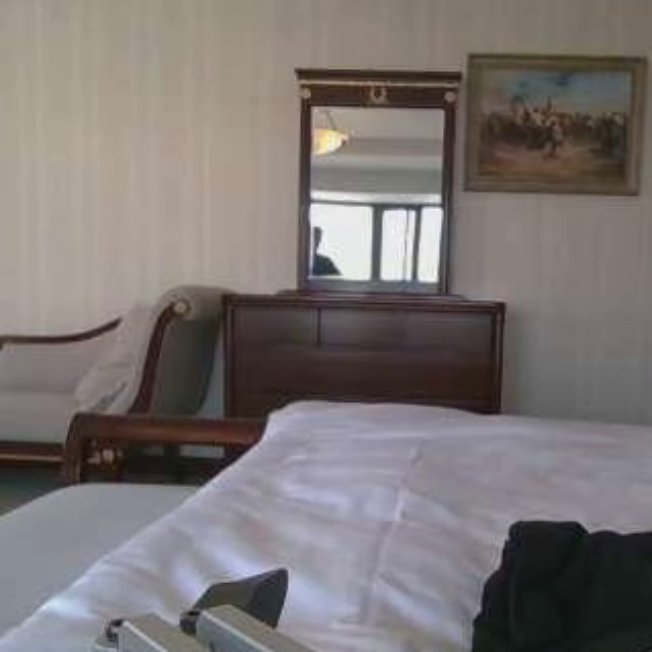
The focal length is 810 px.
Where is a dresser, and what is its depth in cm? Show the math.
Pixel: (295, 348)
Edge pixels: (226, 355), (502, 350)
Apparent size = √((502 - 226)² + (355 - 350)²) = 276 px
Physical size ≈ 111.5 cm
Distance = focal length × physical size / apparent size = 810 × 111.5 / 276 = 327.2 cm
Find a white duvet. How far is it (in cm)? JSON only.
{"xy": [387, 507], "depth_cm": 96.2}
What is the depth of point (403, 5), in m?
3.537
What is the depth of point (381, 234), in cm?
362.7
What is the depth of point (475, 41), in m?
3.551
